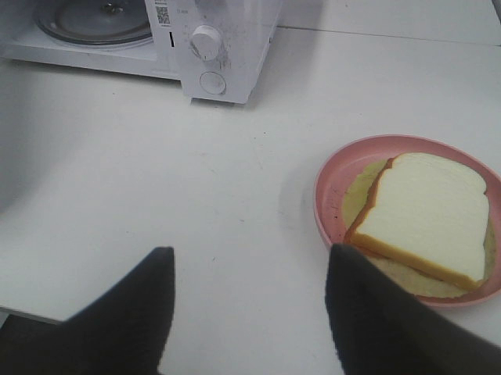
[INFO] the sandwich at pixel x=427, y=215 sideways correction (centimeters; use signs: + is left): -17.0
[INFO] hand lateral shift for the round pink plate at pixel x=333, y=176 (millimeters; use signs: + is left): -102
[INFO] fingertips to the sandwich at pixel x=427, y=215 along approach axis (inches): 8.9
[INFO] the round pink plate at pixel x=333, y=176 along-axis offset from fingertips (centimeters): 31.7
